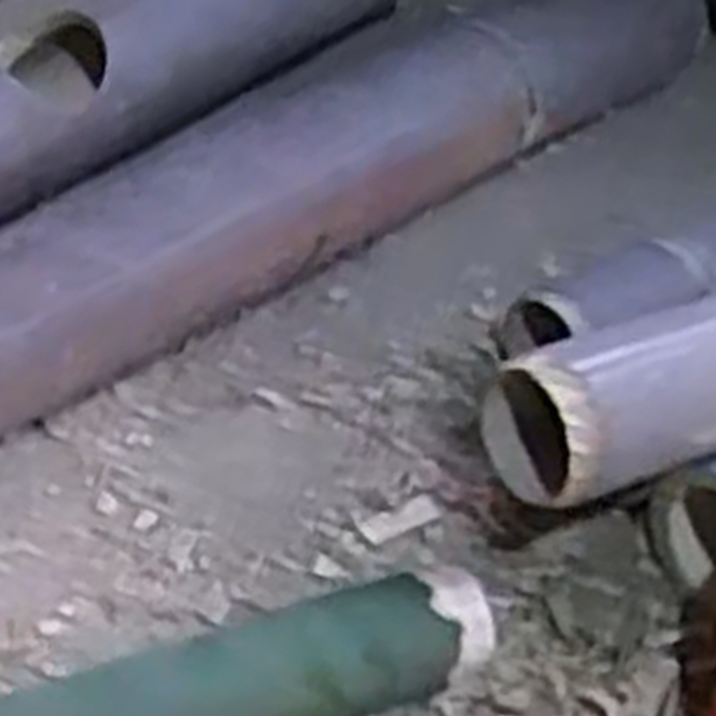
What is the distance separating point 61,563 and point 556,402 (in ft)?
0.738

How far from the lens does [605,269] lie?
2.522ft

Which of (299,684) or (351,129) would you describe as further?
(351,129)

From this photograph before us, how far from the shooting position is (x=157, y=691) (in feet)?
1.906

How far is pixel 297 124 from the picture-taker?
0.794m

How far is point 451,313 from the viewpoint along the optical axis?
83.2 centimetres

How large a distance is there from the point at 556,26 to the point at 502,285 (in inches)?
5.70

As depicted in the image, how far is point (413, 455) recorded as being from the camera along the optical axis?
0.732 meters

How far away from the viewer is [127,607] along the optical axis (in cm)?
65.1

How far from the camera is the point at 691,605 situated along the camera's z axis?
0.676m

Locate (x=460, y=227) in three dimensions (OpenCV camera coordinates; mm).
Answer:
(53, -68, 839)

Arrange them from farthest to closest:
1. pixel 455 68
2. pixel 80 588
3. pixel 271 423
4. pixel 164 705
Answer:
1. pixel 455 68
2. pixel 271 423
3. pixel 80 588
4. pixel 164 705

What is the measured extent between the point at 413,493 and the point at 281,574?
0.253ft

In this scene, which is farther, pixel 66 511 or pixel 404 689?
pixel 66 511

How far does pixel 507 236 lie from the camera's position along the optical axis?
2.747 ft

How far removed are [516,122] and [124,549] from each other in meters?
0.327

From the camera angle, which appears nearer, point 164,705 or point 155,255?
point 164,705

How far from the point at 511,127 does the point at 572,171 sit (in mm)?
67

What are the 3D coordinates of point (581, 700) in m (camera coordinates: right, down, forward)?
(0.090, 0.138, 0.633)

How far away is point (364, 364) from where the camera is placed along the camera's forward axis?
0.774 m

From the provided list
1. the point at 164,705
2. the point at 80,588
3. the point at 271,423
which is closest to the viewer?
the point at 164,705

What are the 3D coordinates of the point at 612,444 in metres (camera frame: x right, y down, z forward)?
(0.096, 0.033, 0.603)

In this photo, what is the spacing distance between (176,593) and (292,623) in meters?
0.080
